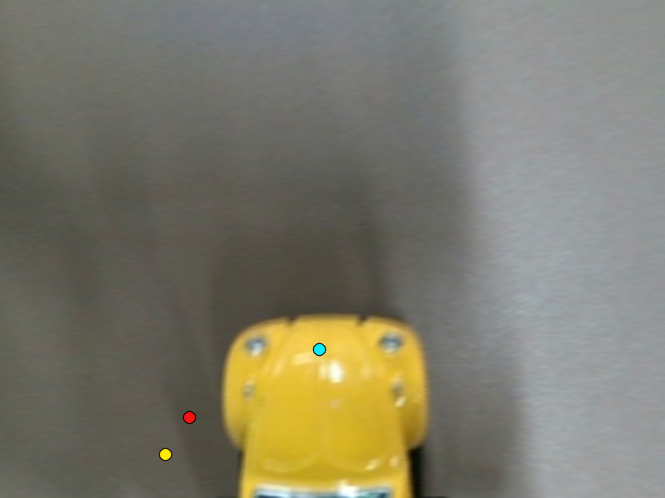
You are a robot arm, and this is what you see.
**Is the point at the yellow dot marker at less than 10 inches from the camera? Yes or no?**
Yes.

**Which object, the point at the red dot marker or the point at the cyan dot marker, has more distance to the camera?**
The point at the red dot marker.

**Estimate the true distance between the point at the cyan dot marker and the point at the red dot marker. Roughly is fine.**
2 inches.

